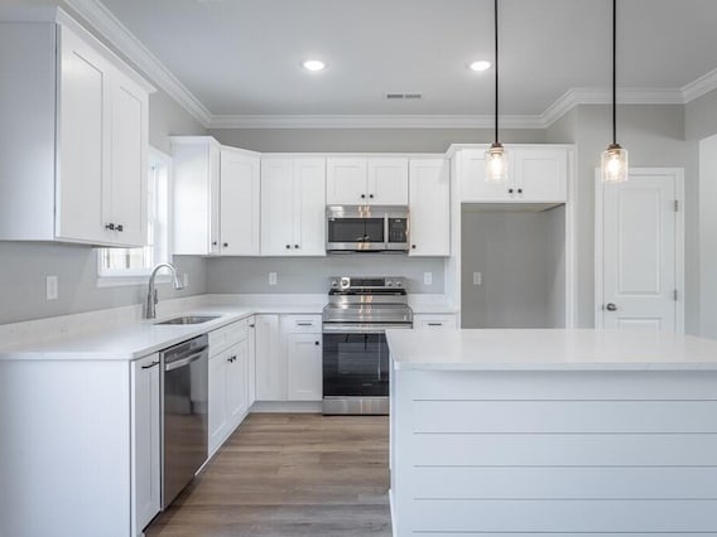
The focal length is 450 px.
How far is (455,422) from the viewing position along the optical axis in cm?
181

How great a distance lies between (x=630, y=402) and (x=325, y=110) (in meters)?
3.41

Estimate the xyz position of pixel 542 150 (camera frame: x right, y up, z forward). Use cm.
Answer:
(157, 101, 380)

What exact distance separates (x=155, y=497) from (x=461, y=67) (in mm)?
3257

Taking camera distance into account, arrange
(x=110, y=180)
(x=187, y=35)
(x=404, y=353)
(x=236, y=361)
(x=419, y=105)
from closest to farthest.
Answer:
(x=404, y=353) → (x=110, y=180) → (x=187, y=35) → (x=236, y=361) → (x=419, y=105)

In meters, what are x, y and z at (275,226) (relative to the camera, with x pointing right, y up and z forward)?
(-0.76, 0.39, 4.13)

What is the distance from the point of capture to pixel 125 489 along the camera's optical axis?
1.86 meters

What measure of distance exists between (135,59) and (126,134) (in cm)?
96

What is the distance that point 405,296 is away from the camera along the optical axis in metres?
4.23

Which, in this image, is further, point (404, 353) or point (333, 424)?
point (333, 424)

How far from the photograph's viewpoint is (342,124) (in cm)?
436

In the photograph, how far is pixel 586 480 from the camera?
71.2 inches

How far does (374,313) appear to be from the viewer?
150 inches

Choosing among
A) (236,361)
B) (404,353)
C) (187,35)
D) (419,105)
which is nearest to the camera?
(404,353)

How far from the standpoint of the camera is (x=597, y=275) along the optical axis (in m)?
3.71

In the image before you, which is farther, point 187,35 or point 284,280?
point 284,280

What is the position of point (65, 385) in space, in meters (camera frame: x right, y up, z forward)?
(-1.20, -0.48, 1.85)

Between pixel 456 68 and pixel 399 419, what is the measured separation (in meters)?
2.60

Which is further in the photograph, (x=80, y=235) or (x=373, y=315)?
(x=373, y=315)

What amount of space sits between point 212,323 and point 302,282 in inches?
63.8

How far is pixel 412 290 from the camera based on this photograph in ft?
14.4

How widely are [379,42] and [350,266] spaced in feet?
6.88

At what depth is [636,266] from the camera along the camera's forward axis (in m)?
3.70
